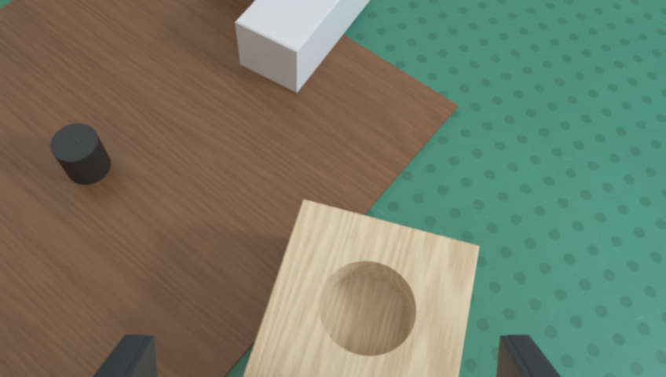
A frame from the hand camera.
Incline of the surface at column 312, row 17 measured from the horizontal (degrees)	0
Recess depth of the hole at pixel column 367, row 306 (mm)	18
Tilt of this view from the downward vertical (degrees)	29
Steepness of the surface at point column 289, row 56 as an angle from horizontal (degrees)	90
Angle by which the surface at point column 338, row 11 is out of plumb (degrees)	0
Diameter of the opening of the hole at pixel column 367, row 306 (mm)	38
